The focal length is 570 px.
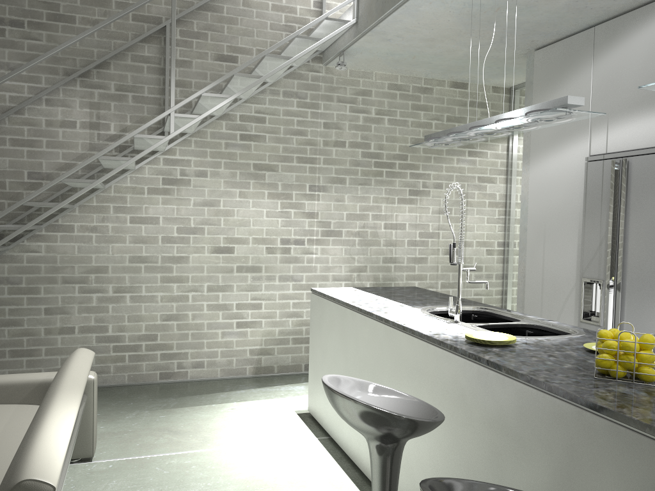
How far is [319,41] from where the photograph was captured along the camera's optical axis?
14.7 feet

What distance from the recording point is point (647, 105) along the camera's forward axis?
374cm

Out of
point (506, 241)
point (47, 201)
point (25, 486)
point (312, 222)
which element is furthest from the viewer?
point (506, 241)

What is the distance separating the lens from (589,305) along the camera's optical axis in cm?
421

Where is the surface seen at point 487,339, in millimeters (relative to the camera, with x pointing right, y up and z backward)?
(697, -411, -2469)

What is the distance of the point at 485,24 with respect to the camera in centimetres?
425

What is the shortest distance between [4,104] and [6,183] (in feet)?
2.09

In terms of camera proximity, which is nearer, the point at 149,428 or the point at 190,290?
the point at 149,428

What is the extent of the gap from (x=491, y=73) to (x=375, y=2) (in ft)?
6.05

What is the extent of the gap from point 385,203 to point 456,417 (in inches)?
140

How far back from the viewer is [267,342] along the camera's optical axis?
5417 millimetres

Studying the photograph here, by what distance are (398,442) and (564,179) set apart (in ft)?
10.5

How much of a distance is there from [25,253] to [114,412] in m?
1.54

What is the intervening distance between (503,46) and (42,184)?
4.03m

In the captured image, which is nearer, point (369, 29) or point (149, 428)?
point (149, 428)

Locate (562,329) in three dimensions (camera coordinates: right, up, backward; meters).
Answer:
(1.21, -0.43, -2.92)

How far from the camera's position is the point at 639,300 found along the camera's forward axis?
3729 millimetres

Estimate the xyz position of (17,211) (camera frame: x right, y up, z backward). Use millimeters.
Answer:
(-2559, 283, -4683)

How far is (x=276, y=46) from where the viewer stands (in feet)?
14.4

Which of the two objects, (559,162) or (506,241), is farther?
(506,241)

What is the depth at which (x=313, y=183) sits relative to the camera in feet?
18.0

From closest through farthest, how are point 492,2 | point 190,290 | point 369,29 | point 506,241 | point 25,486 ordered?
point 25,486
point 492,2
point 369,29
point 190,290
point 506,241

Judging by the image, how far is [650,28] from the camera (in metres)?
3.72
